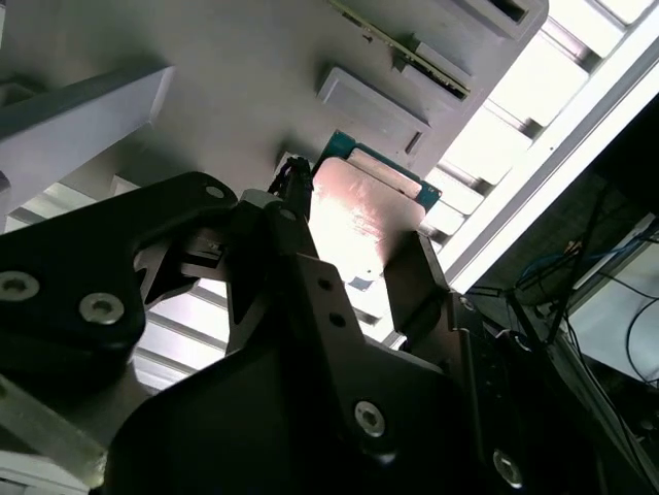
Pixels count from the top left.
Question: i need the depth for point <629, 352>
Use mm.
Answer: 1281 mm.

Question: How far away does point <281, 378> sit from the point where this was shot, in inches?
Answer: 2.9 in.

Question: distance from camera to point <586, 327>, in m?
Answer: 1.219 m.

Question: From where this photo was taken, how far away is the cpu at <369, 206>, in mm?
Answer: 144 mm.

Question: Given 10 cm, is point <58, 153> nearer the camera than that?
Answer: No.

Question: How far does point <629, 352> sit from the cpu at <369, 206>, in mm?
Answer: 1519 mm.

